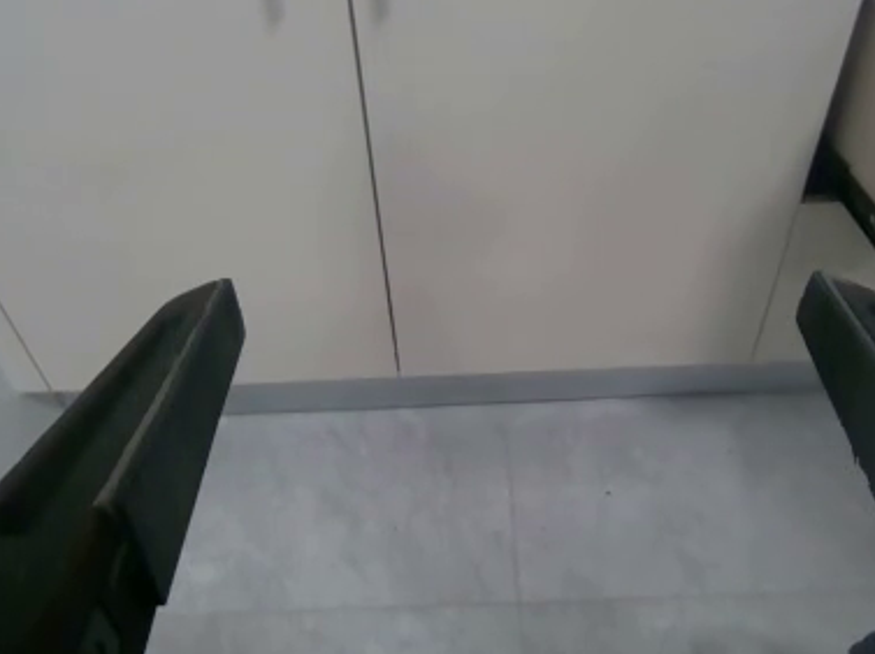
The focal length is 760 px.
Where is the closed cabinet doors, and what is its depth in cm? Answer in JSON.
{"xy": [588, 140], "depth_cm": 69.0}
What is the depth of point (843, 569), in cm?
81.5
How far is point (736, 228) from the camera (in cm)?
76.4
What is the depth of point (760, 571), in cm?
81.5
